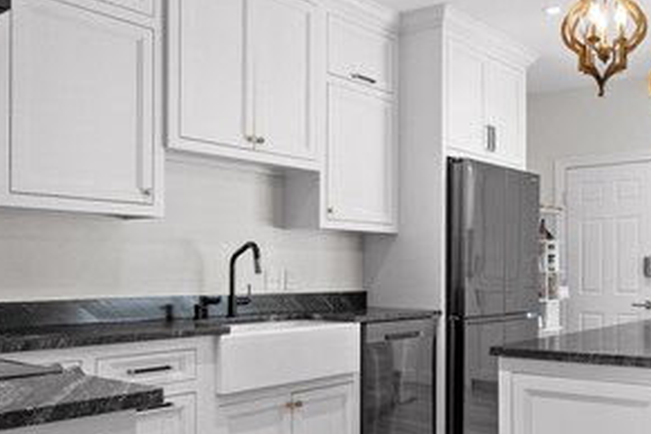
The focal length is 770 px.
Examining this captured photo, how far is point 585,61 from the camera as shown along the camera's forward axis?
2.56 m

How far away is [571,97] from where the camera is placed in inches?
245

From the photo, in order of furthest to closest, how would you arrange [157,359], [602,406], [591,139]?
1. [591,139]
2. [157,359]
3. [602,406]

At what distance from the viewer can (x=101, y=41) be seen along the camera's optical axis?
3292 mm

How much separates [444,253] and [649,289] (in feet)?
7.44

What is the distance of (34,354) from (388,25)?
2781 millimetres

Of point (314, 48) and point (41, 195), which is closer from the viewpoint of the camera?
point (41, 195)

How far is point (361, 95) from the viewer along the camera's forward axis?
4.41 meters

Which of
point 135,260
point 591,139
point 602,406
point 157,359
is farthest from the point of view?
point 591,139

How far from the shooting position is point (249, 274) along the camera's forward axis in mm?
4174

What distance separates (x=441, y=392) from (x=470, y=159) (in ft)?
4.51

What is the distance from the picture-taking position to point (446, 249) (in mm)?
4339

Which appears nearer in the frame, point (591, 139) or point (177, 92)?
point (177, 92)

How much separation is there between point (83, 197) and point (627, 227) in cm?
417

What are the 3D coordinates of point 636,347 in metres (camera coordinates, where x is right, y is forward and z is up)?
(0.93, 2.17, -0.39)

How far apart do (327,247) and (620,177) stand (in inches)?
105

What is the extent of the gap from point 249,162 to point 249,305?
30.5 inches

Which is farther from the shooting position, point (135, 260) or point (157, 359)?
point (135, 260)

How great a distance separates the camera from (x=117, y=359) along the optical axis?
296cm

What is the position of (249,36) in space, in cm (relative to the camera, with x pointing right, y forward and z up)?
(-33, 381, 84)

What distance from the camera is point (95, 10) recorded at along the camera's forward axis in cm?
328

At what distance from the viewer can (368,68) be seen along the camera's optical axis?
4.47 meters

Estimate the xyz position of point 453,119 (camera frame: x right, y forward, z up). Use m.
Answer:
(0.76, 4.52, 0.57)
